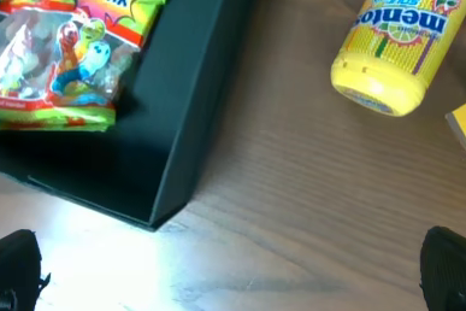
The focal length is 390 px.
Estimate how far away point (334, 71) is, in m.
0.24
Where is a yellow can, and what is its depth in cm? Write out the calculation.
Pixel: (413, 11)
Endpoints: (364, 6), (447, 49)
Span in pixels = √((447 - 364)² + (49 - 6)²) = 93 px
Physical span ≈ 5.3 cm
Depth = focal length · physical span / span in pixels = 390 · 5.3 / 93 = 22.2 cm
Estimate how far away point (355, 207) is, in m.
0.27
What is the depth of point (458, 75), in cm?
26.5
